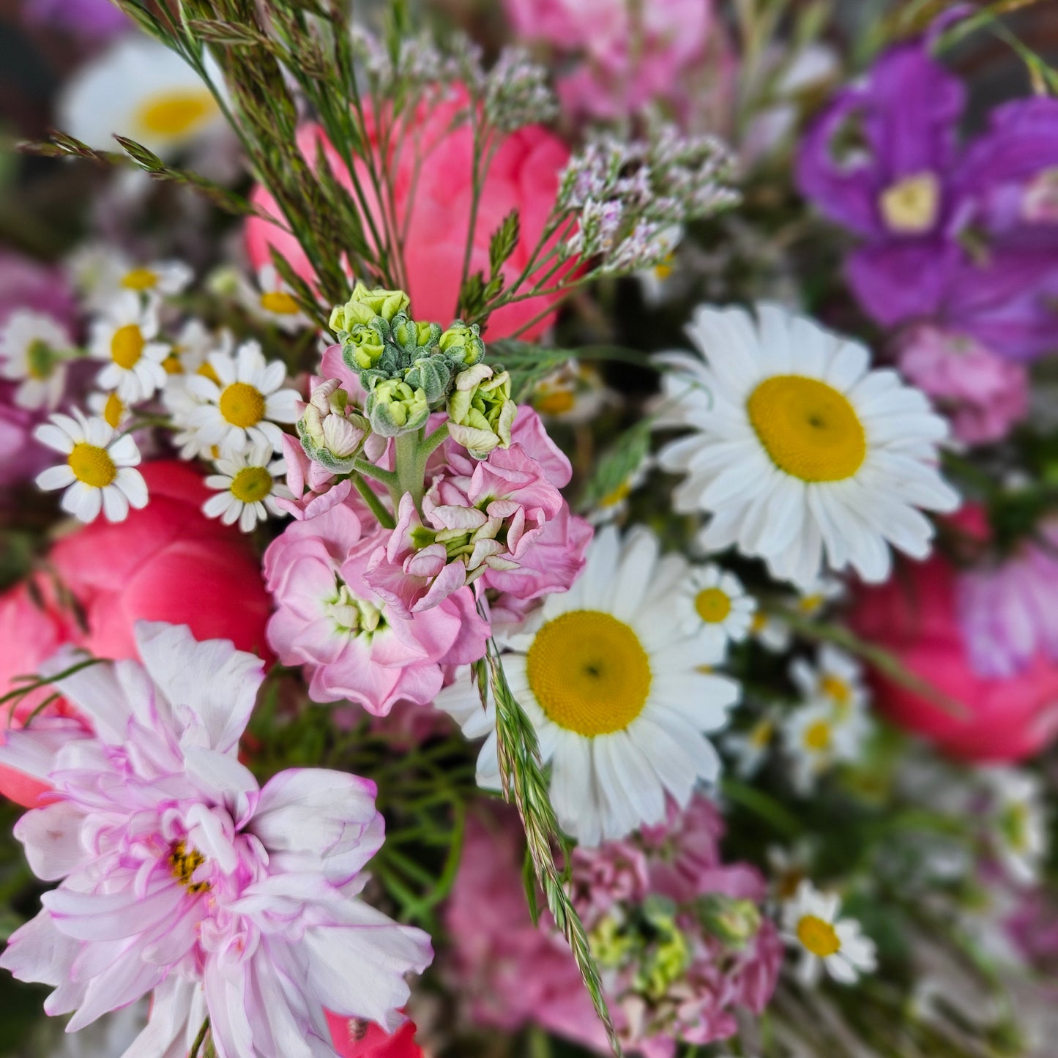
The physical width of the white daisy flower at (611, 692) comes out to 55mm.
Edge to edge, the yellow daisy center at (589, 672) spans 22mm.
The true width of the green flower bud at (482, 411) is 11mm.
